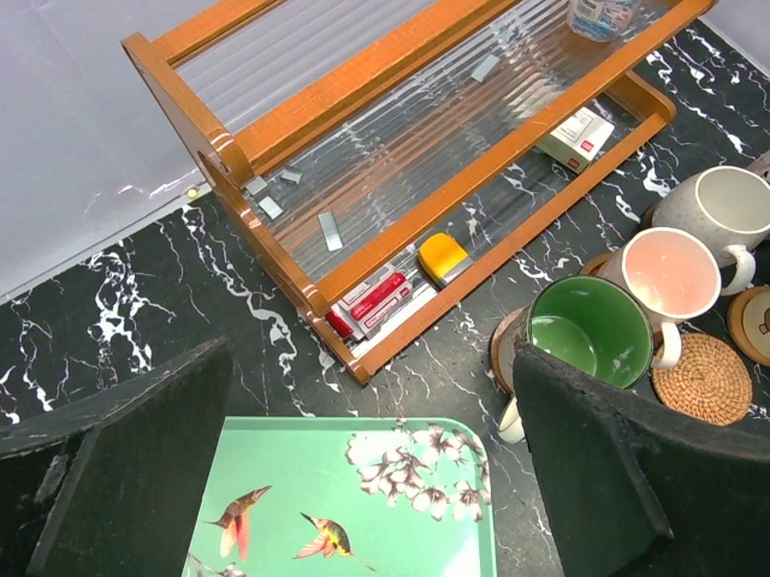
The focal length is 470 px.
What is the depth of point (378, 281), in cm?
48.6
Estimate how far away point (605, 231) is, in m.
0.54
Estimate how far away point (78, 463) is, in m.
0.07
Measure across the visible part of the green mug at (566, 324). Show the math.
Real size: about 10.6 cm
Edges: (519, 315), (653, 341)
Apparent size = sqrt((653 - 519)^2 + (341 - 315)^2) = 136 px
